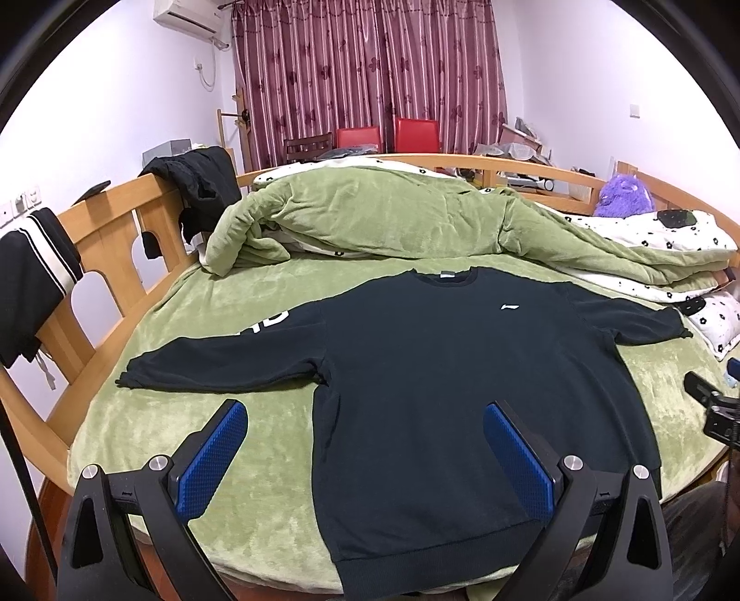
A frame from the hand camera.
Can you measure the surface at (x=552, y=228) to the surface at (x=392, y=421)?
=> about 29 inches
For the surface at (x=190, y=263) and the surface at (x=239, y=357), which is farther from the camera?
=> the surface at (x=190, y=263)
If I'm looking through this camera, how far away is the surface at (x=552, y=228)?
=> about 27 inches
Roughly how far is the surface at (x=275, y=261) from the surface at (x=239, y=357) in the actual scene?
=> about 17 inches
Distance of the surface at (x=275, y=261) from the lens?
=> about 32 inches
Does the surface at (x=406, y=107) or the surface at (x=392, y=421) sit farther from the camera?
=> the surface at (x=406, y=107)
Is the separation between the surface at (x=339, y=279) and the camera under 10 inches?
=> no
